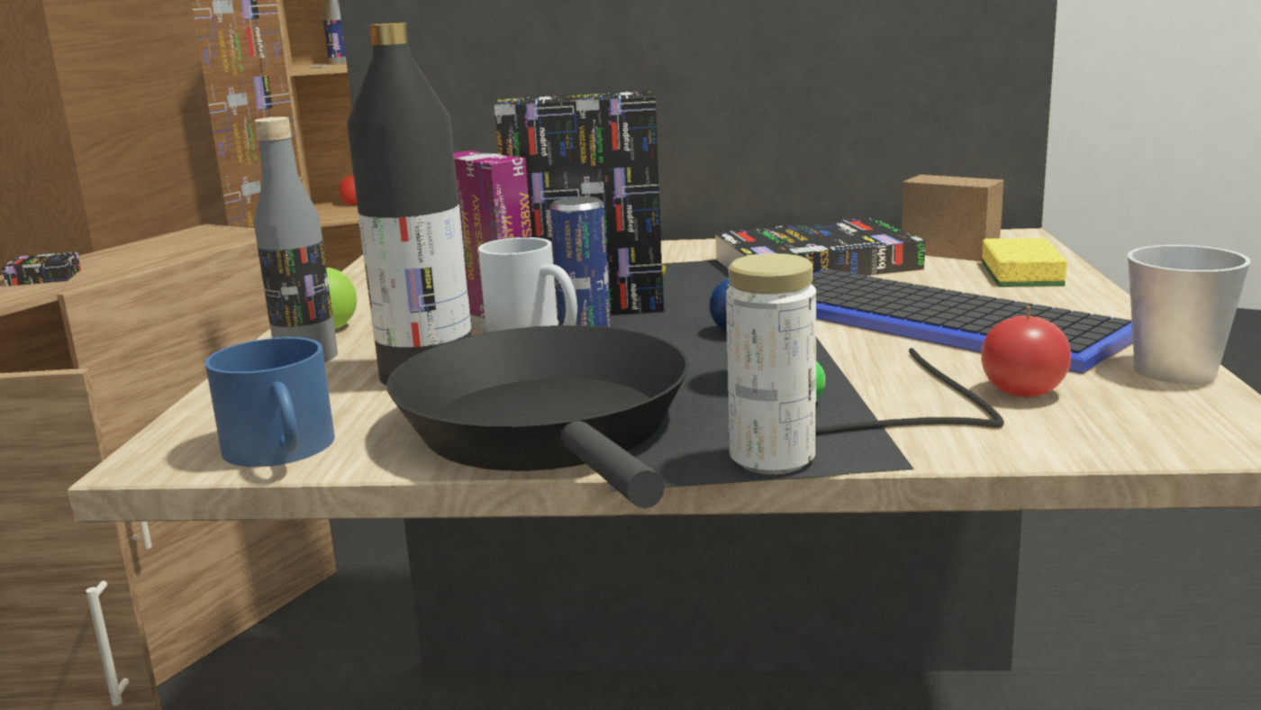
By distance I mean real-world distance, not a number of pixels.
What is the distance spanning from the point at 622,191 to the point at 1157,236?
9.470ft

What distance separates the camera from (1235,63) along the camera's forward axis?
325.3 cm

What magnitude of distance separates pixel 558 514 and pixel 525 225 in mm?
390

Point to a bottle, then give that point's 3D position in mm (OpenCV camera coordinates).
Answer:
[406,205], at (-189, -126, 943)

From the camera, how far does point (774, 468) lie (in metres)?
0.780

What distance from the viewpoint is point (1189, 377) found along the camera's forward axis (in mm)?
914

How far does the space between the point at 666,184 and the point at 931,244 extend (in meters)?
0.376

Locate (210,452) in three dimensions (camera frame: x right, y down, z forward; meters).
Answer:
(-0.331, 0.077, 0.879)

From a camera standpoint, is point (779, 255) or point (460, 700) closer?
point (779, 255)

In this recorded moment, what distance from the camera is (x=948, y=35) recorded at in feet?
4.737

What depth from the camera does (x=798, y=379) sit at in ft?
2.506

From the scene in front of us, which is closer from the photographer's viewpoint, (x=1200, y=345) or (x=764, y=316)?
(x=764, y=316)

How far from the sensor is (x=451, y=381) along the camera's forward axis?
3.138 ft

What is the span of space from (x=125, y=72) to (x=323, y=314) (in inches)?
58.09

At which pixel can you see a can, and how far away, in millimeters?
[581, 258], 1083 millimeters

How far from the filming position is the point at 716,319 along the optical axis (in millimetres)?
1085

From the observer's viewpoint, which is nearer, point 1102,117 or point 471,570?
point 471,570

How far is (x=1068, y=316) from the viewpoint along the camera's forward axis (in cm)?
104.6

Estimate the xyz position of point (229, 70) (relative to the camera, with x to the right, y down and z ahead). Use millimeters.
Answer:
(-1254, -888, 3488)
